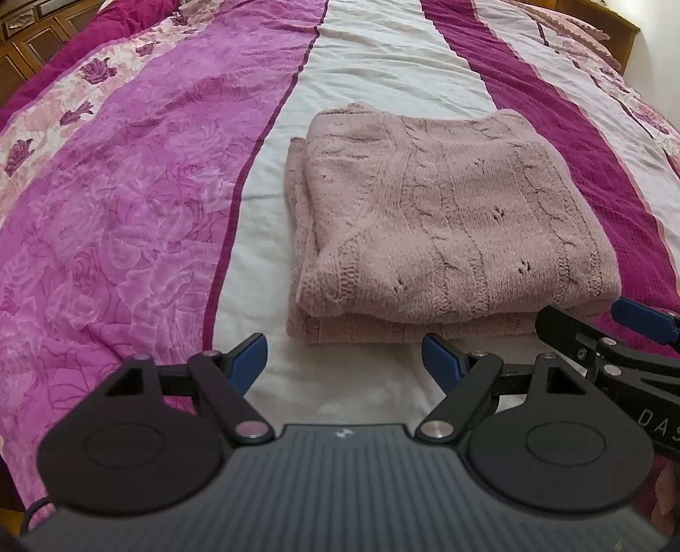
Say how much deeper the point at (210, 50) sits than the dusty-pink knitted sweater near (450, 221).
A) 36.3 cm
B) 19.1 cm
A
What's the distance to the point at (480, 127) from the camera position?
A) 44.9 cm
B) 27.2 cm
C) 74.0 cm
B
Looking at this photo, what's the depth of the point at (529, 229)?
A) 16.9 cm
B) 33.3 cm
A
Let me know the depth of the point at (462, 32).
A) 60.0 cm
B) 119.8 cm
A
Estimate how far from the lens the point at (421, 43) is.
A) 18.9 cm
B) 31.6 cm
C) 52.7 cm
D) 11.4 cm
C
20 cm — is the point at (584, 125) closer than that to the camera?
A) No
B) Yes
A
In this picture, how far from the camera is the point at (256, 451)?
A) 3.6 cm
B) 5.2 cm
B
